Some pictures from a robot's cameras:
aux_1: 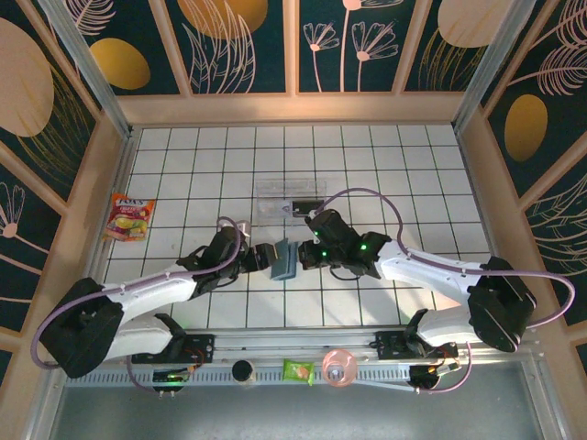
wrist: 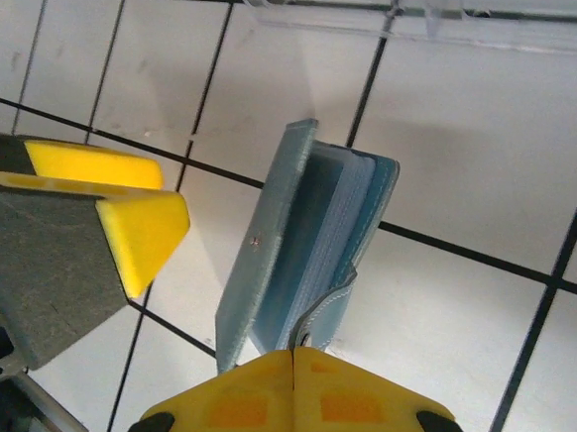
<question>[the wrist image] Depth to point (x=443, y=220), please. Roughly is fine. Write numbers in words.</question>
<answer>seventeen centimetres</answer>
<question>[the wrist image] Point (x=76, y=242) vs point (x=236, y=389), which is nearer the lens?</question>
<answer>point (x=236, y=389)</answer>
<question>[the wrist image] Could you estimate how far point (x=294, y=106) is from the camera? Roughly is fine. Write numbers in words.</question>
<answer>twenty-one centimetres</answer>
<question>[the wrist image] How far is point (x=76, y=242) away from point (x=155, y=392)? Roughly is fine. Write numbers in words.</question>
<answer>sixteen centimetres</answer>
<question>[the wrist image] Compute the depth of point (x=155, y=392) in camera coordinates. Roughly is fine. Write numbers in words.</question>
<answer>twenty-four centimetres</answer>
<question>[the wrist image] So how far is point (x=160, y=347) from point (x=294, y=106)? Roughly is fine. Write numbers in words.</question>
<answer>seventeen centimetres</answer>
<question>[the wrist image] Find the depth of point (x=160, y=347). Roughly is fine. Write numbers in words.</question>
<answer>twenty-four centimetres</answer>
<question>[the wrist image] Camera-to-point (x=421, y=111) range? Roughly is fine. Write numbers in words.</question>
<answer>eighteen centimetres</answer>
